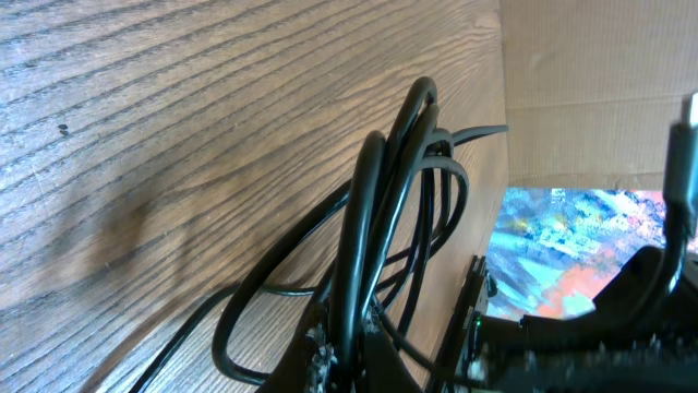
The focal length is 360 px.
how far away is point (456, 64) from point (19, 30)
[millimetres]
Straight line: 483 mm.
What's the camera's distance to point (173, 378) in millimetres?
It's about 152 mm away.
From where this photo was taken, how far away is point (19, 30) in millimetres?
106 mm from the camera.
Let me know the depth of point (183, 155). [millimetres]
I'd say 153 mm.
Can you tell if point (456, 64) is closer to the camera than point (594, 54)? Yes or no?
Yes.
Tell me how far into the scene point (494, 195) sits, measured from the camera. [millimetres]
The depth is 774 mm.
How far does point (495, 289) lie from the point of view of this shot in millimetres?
Depth: 633 mm.
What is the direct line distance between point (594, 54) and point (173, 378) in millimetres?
It comes to 896 mm.
